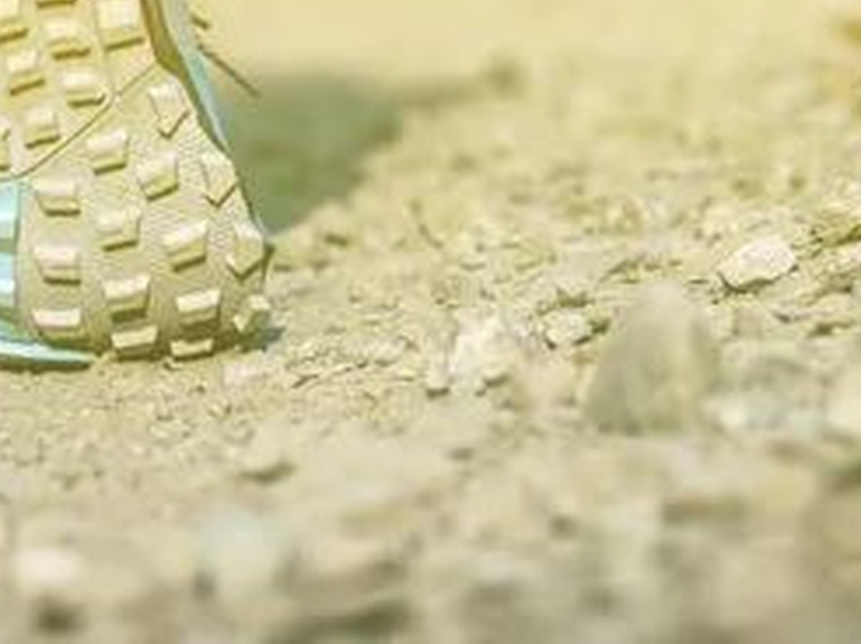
Operator: Assess if the gray sneaker at pixel x=71, y=64 is at a larger distance from the camera than the pebble at pixel x=656, y=365. Reply YES or NO.
Robot: YES
Operator: is the surface at x=89, y=323 closer than 2000 millimetres to the camera
Reply YES or NO.
Robot: YES
Operator: Estimate depth: the surface at x=110, y=372. [mm]
Robot: 1108 millimetres
Operator: Measure the straight-line distance from the gray sneaker at pixel x=71, y=64 to the pebble at pixel x=656, y=365. [mm]
Robot: 255 millimetres
Operator: what is distance of the surface at x=138, y=358 to the camera
[mm]
Robot: 1115 millimetres
